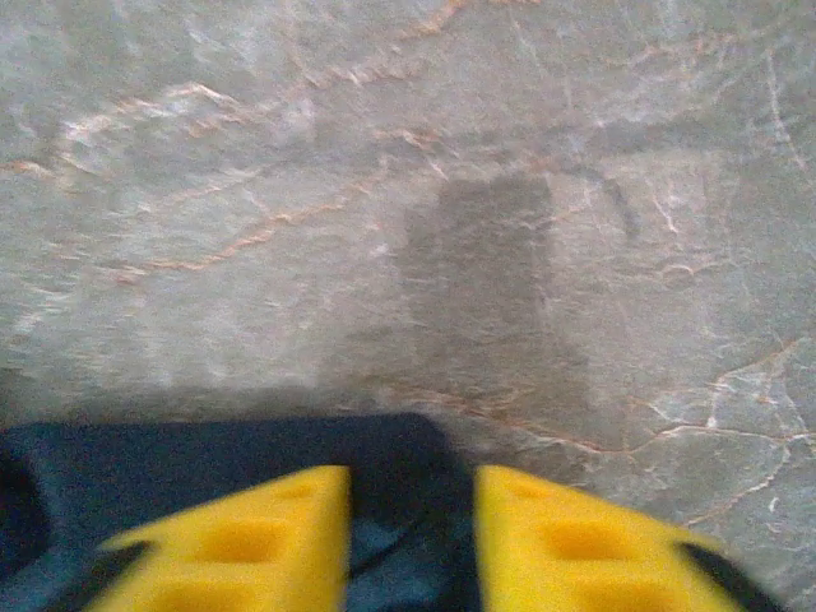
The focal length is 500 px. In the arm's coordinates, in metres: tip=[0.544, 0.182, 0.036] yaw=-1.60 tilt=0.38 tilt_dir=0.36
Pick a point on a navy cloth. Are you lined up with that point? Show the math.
Navy cloth: pixel (78, 483)
Where the gripper would land: (417, 482)
Gap right in the picture ≈ -0.064 m
Gap up in the picture ≈ 0.000 m
Picture right, in the arm's axes = (cos(yaw), sin(yaw)) = (cos(-1.60), sin(-1.60)) = (-0.029, -1.000)
Picture up, in the arm's axes = (-sin(yaw), cos(yaw)) = (1.000, -0.029)
Move = gap right * picture right + gap up * picture up = -0.064 * (-0.029, -1.000) + 0.000 * (1.000, -0.029) = (0.002, 0.064) m
Target = tip + move = (0.544, 0.182) + (0.002, 0.064) = (0.546, 0.246) m
Distance to move = sqrt(0.002^2 + 0.064^2) = 0.064 m
Lined up (within 0.02 m)? 0.064 >= 0.02, so no
